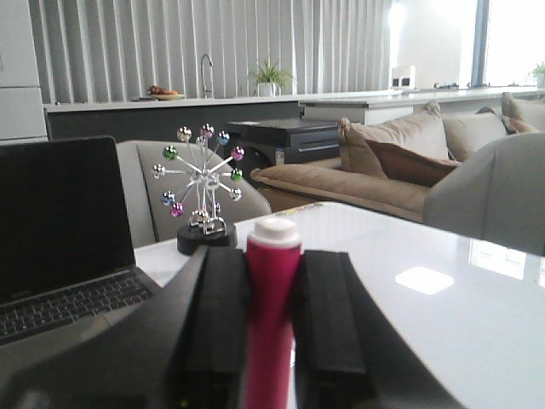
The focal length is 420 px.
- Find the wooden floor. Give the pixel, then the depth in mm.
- I can't find the wooden floor in this picture.
